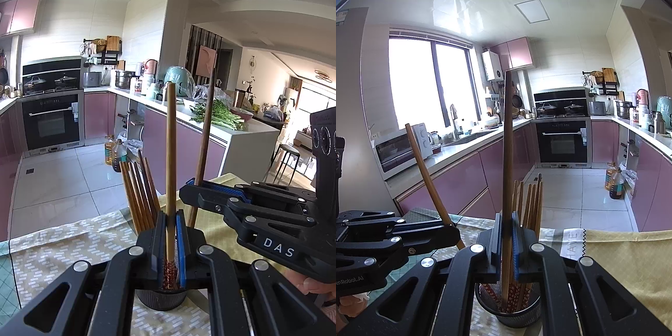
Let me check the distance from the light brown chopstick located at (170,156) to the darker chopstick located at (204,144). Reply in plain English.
Approximately 4.3 centimetres.
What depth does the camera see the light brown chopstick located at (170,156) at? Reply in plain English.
I'd estimate 12.2 centimetres.
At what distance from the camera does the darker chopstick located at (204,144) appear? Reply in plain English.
Somewhere near 15.0 centimetres.
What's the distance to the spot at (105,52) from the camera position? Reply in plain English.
The depth is 214.3 centimetres.
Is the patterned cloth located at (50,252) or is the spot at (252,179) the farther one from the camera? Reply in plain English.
The spot at (252,179) is the more distant one.
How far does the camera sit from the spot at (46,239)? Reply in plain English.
26.7 centimetres, roughly.
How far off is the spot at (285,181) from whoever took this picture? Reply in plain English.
That's 262.1 centimetres.
